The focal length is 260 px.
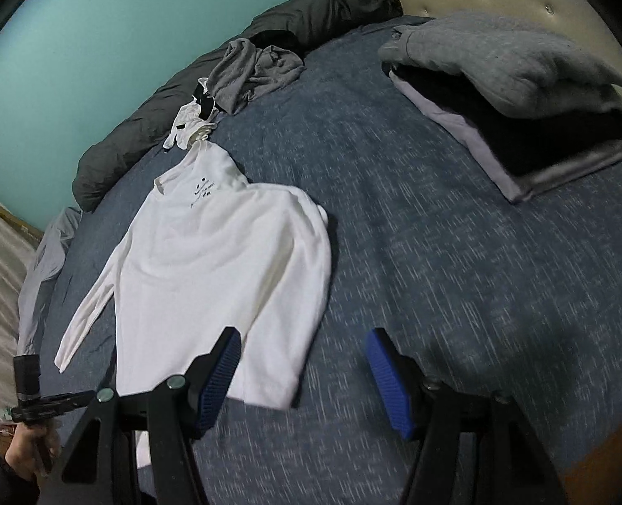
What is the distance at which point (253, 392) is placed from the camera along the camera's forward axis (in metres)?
0.186

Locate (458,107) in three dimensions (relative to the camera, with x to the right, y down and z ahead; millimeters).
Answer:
(163, -163, 213)

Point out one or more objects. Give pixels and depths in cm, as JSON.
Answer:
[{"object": "rolled dark grey duvet", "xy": [147, 135], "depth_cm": 81.4}, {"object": "dark blue speckled bedspread", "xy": [451, 272], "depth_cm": 18.4}]

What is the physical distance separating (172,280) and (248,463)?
0.297m

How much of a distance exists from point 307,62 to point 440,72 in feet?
1.940

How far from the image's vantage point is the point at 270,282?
0.250m

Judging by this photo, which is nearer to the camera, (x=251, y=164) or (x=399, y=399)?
(x=399, y=399)

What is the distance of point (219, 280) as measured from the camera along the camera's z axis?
315mm

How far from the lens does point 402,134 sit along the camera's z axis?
0.296 m

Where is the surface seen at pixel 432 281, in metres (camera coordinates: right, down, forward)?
(0.098, 0.022, 0.189)

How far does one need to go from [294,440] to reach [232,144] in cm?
56.4

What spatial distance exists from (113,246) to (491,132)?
84.8 cm

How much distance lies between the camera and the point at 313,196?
318 millimetres

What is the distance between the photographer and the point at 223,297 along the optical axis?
0.952 ft

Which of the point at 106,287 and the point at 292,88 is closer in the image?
the point at 106,287

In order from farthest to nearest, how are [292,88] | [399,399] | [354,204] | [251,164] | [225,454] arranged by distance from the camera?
[292,88], [251,164], [354,204], [225,454], [399,399]

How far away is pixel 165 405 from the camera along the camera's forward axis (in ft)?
0.191

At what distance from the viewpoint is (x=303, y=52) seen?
0.658 meters
